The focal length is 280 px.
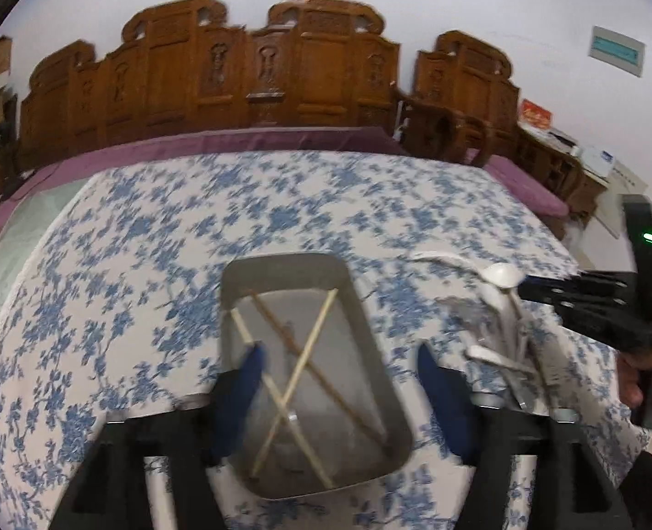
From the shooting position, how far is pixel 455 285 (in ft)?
1.126

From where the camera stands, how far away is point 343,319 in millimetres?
287

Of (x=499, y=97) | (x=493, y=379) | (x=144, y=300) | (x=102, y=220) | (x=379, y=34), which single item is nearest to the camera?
(x=493, y=379)

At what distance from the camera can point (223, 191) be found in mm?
457

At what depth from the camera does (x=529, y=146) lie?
1.172 metres

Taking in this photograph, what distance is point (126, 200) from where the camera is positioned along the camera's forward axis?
42.4 cm

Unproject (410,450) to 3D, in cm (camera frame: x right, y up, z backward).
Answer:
(5.4, -12.2, -15.1)

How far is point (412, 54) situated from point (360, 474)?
60.54 inches

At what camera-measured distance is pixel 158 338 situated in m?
0.243

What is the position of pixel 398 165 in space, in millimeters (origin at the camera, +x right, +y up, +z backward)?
(167, 235, -619)

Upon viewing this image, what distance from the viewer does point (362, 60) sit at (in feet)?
3.368

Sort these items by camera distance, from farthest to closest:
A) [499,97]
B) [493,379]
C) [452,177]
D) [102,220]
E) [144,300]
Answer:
[499,97] → [452,177] → [102,220] → [144,300] → [493,379]

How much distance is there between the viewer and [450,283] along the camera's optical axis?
0.345 m

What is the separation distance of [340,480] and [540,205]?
3.951ft

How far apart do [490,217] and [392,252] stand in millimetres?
285

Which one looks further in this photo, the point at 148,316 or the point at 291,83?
the point at 291,83

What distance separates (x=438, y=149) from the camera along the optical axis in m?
0.834

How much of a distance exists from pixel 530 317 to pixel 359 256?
0.258 meters

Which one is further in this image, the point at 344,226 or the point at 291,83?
the point at 291,83

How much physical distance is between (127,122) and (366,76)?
44.04 inches

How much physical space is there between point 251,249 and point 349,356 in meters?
0.187

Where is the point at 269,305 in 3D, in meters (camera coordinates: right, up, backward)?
(-0.059, -0.042, -0.288)

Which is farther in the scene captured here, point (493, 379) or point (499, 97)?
point (499, 97)
